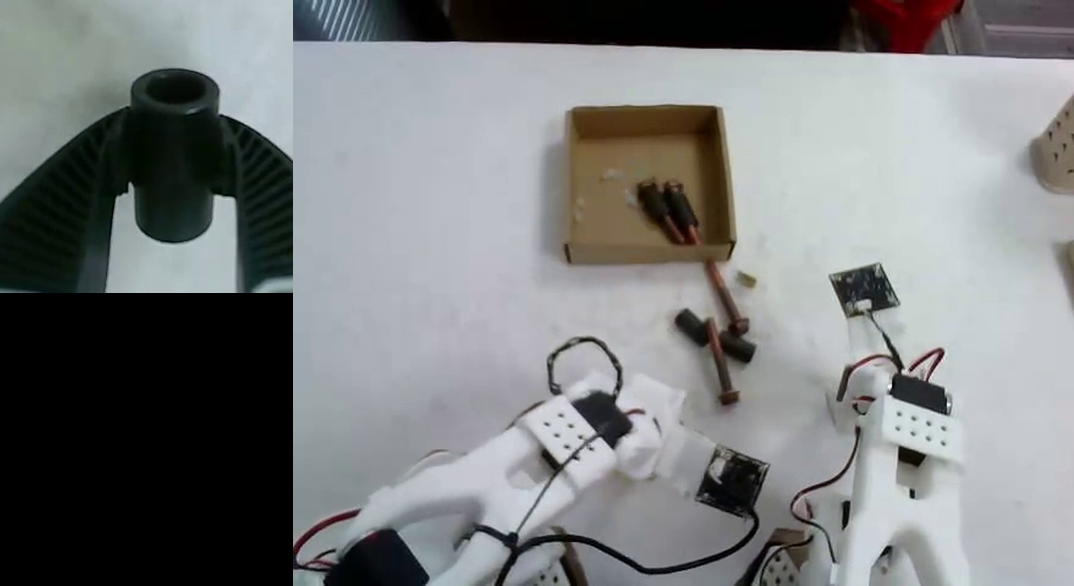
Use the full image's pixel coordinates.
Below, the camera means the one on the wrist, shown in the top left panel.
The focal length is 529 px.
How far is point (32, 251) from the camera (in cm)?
8.8
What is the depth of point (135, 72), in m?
0.143
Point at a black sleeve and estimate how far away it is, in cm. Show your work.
Location: (174, 151)
Edge pixels: (167, 68), (182, 242)
Apparent size = sqrt((182 - 167)**2 + (242 - 68)**2) = 175 px
Physical size ~ 4.2 cm
Depth = focal length * physical size / apparent size = 529 * 4.2 / 175 = 12.7 cm
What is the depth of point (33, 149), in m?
0.144
